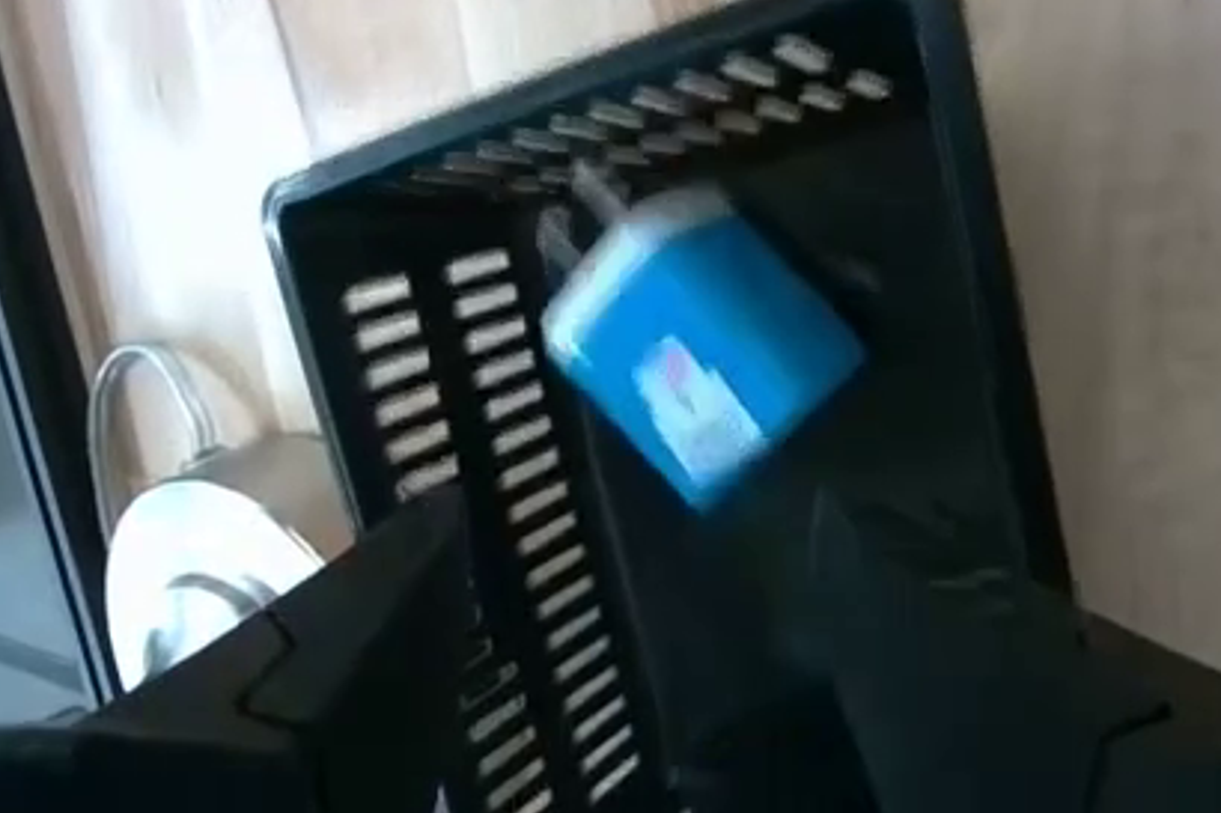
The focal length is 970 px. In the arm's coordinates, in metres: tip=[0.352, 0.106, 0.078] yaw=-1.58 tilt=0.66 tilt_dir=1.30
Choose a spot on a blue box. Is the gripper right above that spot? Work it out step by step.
Blue box: at (704, 355)
Spot straight below the gripper: (866, 410)
Gap right in the image: about -0.012 m
Gap up in the image: about 0.014 m
Image right, in the arm's axes = (cos(yaw), sin(yaw)) = (cos(-1.58), sin(-1.58)) = (-0.009, -1.000)
Image up, in the arm's axes = (-sin(yaw), cos(yaw)) = (1.000, -0.009)
Move = gap right * image right + gap up * image up = -0.012 * (-0.009, -1.000) + 0.014 * (1.000, -0.009) = (0.014, 0.012) m
New position = tip + move = (0.352, 0.106) + (0.014, 0.012) = (0.366, 0.118) m
Length of the move = sqrt(0.014^2 + 0.012^2) = 0.018 m
Lined up (within 0.02 m)? 0.018 < 0.02, so yes
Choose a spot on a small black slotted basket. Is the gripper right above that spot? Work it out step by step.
Small black slotted basket: at (555, 480)
Spot straight below the gripper: (866, 410)
Gap right in the image: about -0.057 m
Gap up in the image: about -0.021 m
Image right, in the arm's axes = (cos(yaw), sin(yaw)) = (cos(-1.58), sin(-1.58)) = (-0.009, -1.000)
Image up, in the arm's axes = (-sin(yaw), cos(yaw)) = (1.000, -0.009)
Move = gap right * image right + gap up * image up = -0.057 * (-0.009, -1.000) + (-0.021) * (1.000, -0.009) = (-0.020, 0.057) m
New position = tip + move = (0.352, 0.106) + (-0.020, 0.057) = (0.332, 0.163) m
Length of the move = sqrt((-0.020)^2 + 0.057^2) = 0.060 m
Lined up (within 0.02 m)? 0.060 >= 0.02, so no
